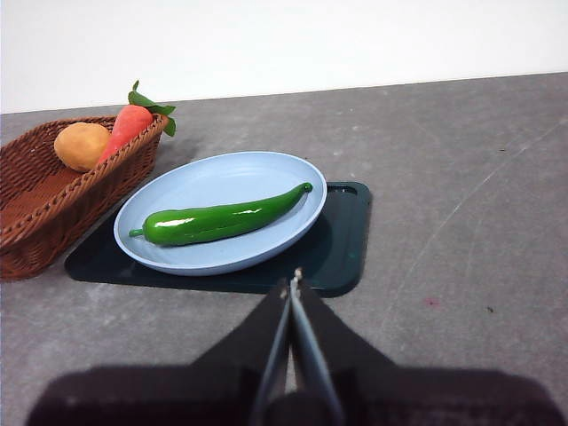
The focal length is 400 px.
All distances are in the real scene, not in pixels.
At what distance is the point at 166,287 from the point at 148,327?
4.4 cm

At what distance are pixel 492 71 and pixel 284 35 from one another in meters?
0.359

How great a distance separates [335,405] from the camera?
0.071 metres

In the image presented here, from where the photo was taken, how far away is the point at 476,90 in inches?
24.68

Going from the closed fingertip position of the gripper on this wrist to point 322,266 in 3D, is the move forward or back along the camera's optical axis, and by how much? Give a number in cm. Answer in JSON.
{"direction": "forward", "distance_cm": 18.9}

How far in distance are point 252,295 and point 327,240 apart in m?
0.084

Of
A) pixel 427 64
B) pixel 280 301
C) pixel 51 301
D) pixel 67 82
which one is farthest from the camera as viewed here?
pixel 67 82

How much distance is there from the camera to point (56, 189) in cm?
50.7

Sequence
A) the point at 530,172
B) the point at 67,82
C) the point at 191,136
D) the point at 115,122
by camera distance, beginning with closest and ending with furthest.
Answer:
the point at 530,172, the point at 115,122, the point at 191,136, the point at 67,82

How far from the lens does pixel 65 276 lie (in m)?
0.362

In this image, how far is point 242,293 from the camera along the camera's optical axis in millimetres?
314

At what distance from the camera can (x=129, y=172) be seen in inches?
18.41

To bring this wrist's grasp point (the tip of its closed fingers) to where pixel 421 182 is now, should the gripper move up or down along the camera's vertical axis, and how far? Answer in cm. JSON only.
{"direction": "up", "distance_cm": 5.7}

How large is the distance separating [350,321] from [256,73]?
0.596 metres

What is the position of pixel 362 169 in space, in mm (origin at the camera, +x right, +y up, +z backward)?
(82, 48, -461)

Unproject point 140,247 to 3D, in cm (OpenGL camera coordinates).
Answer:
(-13.5, -3.2, -36.0)

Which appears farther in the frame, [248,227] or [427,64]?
[427,64]

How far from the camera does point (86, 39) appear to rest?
2.573ft

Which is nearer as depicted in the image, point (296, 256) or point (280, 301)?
point (280, 301)

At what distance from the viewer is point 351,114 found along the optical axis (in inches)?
24.31

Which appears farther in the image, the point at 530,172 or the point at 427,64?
the point at 427,64

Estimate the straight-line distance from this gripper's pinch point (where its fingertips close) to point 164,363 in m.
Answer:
0.174

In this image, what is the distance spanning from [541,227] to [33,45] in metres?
0.939

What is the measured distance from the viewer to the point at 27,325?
1.031 feet

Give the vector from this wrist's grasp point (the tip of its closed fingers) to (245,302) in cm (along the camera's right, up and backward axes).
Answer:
(-3.5, -4.3, -17.2)

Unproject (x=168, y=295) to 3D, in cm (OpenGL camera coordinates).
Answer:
(-9.9, -6.7, -32.3)

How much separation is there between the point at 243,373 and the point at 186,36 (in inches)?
31.03
